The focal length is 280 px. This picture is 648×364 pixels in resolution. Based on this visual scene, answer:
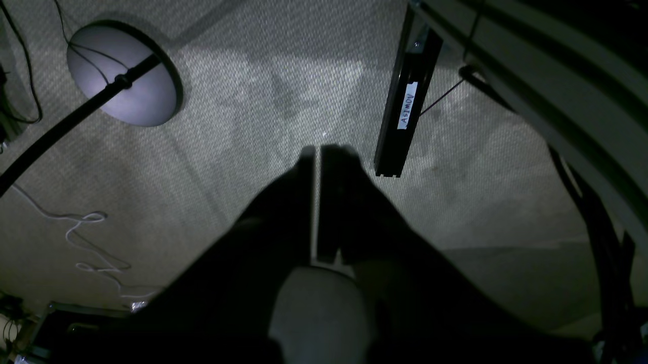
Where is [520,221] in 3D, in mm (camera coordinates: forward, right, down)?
(844, 588, 114)

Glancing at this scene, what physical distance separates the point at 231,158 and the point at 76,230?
2.320ft

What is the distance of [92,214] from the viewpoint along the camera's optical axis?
90.1 cm

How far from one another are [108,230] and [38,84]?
512 millimetres

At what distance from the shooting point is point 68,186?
828 millimetres

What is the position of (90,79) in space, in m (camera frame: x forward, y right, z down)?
(0.608, -0.535, -0.237)

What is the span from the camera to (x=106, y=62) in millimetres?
584

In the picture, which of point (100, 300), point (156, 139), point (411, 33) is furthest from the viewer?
point (100, 300)

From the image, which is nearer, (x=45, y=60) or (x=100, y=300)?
(x=45, y=60)

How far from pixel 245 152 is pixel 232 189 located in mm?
145

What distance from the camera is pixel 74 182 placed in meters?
0.815

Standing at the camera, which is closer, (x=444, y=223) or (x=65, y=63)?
(x=65, y=63)

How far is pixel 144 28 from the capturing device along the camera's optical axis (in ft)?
1.796

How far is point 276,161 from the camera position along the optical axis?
2.407 feet

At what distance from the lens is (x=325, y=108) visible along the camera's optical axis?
0.635 meters

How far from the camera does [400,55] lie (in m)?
0.531

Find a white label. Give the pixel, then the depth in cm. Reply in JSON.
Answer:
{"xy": [407, 105], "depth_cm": 57.3}

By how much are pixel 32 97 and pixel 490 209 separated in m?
1.257
